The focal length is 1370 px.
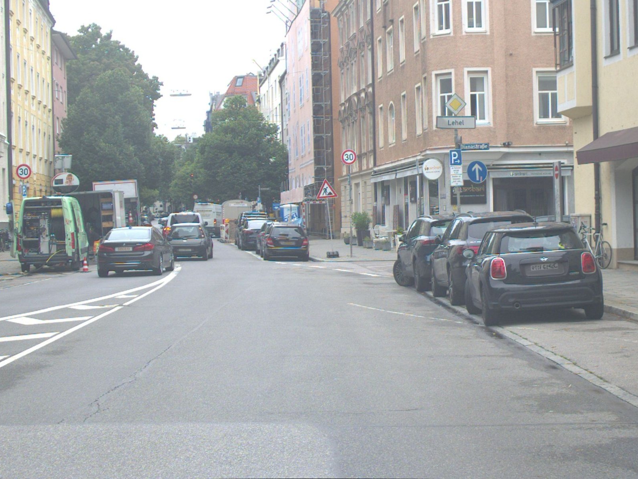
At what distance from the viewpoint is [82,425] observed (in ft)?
34.1

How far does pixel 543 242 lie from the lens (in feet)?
64.5

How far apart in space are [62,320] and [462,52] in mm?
32501

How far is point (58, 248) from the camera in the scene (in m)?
46.8

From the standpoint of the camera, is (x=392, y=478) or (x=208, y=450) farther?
(x=208, y=450)

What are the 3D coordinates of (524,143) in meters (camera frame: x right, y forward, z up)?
(7.77, 51.78, 3.62)

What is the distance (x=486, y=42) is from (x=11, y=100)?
27212 mm

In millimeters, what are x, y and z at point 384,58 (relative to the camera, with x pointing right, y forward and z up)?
(3357, 69556, 9136)

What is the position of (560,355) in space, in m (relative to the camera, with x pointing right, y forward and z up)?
(2.77, 15.74, -1.33)

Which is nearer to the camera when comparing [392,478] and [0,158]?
[392,478]

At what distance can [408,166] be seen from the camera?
63364mm

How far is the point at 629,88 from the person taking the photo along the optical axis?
3237cm

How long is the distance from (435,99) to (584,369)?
130 feet

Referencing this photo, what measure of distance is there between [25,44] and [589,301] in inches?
2521

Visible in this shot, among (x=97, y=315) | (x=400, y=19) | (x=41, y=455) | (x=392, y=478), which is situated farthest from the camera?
(x=400, y=19)

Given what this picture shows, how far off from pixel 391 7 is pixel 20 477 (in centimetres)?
6141

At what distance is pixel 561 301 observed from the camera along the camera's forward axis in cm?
1907

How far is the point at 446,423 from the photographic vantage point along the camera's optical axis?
34.3ft

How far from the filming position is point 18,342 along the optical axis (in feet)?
58.3

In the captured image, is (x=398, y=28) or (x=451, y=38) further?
(x=398, y=28)

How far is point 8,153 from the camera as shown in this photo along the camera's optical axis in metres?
65.4

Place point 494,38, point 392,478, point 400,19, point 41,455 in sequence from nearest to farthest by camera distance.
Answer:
1. point 392,478
2. point 41,455
3. point 494,38
4. point 400,19

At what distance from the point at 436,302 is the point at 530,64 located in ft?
89.1
